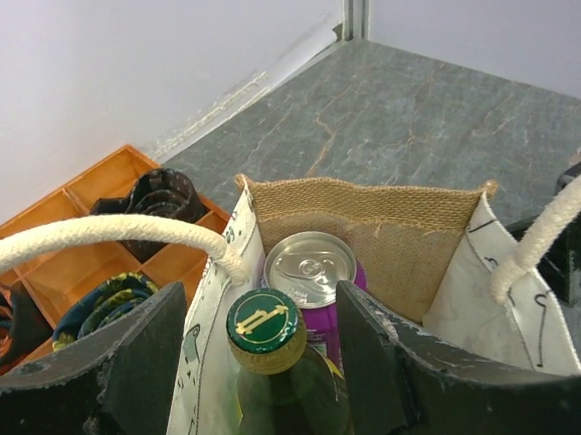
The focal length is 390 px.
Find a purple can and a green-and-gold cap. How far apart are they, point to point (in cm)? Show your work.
Purple can: at (305, 267), depth ≈ 23.0 cm
Green-and-gold cap: at (264, 324), depth ≈ 14.0 cm
Difference in the image plane ≈ 2.7 cm
Depth difference = 23.0 - 14.0 = 9.0 cm
Total distance = √(difference in the image plane² + depth difference²) = √(2.7² + 9.0²) = 9.4 cm
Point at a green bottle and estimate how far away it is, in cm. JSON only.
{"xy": [296, 428], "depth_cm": 17.8}
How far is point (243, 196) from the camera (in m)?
0.211
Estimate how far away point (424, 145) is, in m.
0.447
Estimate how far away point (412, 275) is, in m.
0.251
